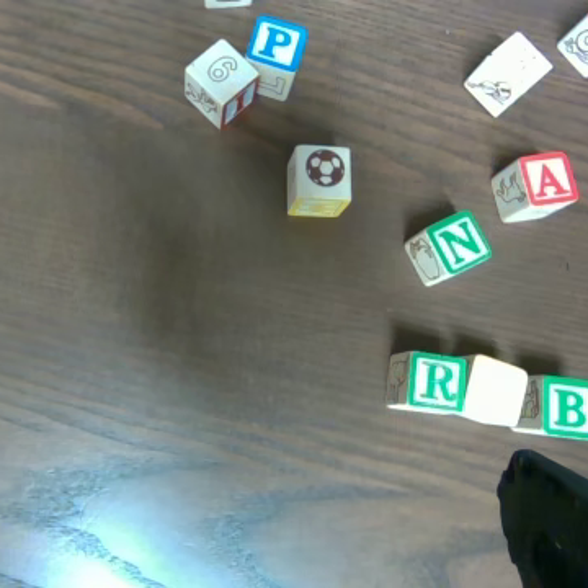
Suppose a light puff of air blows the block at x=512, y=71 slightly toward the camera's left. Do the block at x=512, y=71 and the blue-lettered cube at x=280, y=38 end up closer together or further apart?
closer together
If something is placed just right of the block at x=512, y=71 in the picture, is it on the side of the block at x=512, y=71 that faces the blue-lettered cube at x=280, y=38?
no
